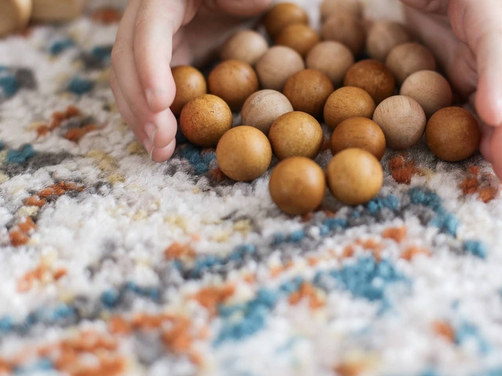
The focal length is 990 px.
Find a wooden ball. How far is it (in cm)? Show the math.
Position in the image: (354, 176)
Endpoints: (342, 151), (367, 201)
Apparent size = √((367 - 342)² + (201 - 151)²) = 56 px
True size ≈ 2.0 cm
Depth = focal length · true size / apparent size = 990 · 2.0 / 56 = 35.4 cm
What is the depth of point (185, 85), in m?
0.39
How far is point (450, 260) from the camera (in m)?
0.34
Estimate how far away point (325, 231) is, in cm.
34.9
